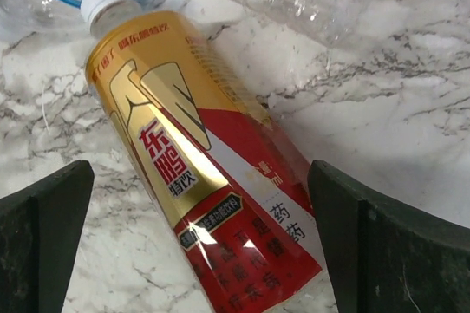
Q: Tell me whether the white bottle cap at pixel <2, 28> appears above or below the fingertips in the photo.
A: Above
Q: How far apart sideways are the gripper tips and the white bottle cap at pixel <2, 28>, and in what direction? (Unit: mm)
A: Left by 137 mm
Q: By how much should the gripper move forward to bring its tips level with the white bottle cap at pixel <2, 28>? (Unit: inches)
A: About 5.2 in
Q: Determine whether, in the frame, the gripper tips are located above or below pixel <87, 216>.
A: Above
